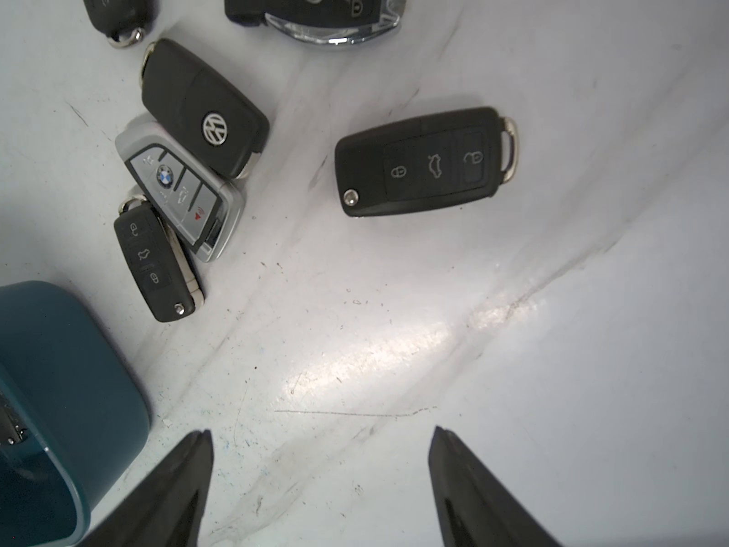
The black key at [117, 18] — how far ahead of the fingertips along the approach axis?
10.9 cm
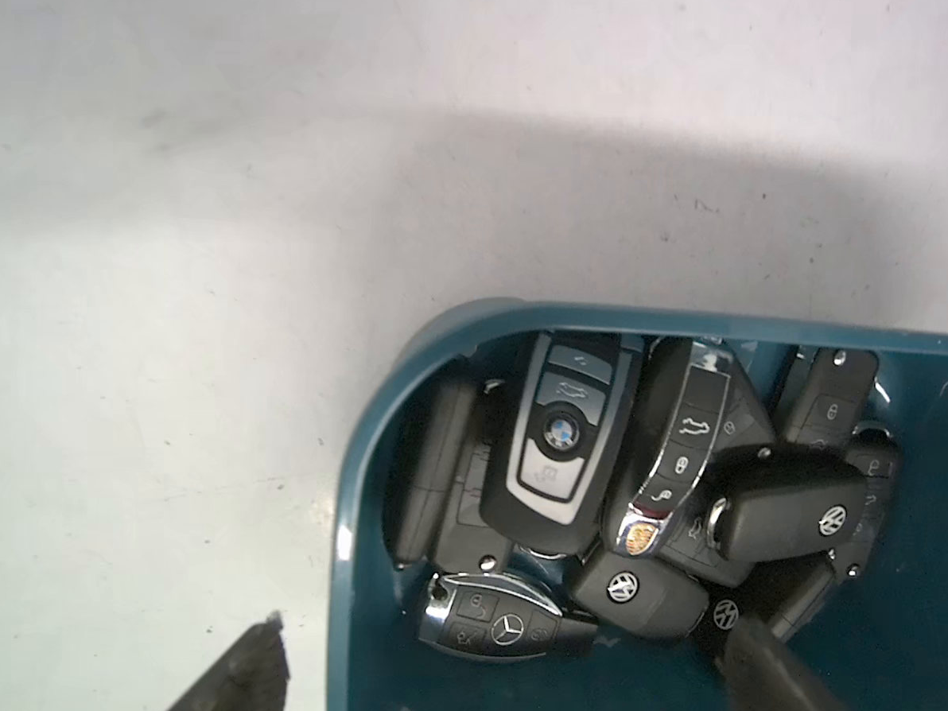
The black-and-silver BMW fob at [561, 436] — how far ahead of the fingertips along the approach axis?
7.1 cm
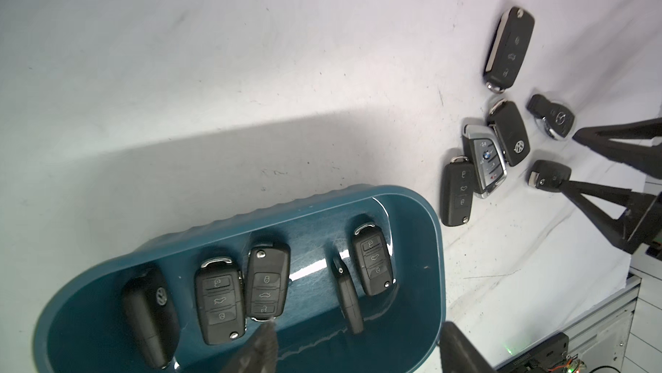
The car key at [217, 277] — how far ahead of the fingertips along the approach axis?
7.5 cm
